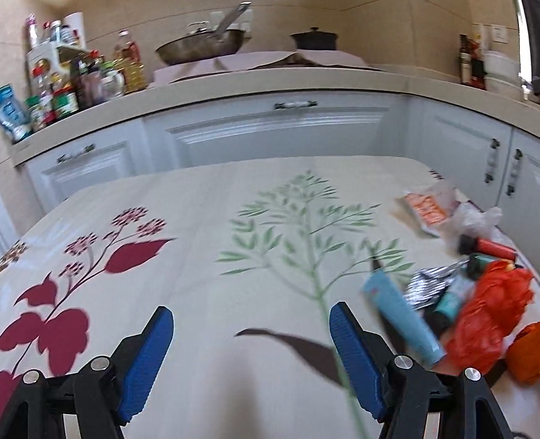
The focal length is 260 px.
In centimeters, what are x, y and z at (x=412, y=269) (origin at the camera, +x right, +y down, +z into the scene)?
(13.1, 4.3, 21.2)

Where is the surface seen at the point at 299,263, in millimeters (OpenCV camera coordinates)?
(26, 39, 232)

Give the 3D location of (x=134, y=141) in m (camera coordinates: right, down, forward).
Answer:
(-0.340, -0.205, 0.586)

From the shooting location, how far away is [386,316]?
0.562 feet

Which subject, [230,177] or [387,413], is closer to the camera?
[387,413]

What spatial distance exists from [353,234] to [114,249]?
27.4 centimetres

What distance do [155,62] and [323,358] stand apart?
40.73 inches

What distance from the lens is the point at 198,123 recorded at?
0.626m

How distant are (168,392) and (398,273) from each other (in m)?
0.204

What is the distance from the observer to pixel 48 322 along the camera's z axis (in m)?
0.174

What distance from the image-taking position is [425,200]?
0.269 meters

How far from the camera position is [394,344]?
0.150 meters

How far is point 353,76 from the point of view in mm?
647

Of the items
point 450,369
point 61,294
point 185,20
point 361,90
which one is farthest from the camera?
point 185,20

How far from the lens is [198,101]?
59.6 centimetres

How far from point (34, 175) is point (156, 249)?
24.23 inches

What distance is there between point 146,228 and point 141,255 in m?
0.061

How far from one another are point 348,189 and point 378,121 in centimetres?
53.4

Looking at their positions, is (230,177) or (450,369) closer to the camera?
(450,369)

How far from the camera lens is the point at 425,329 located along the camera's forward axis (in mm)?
141

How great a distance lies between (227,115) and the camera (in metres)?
0.634

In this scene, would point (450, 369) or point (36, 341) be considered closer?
point (450, 369)

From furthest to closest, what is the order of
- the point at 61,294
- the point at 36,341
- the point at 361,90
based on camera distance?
the point at 361,90
the point at 61,294
the point at 36,341
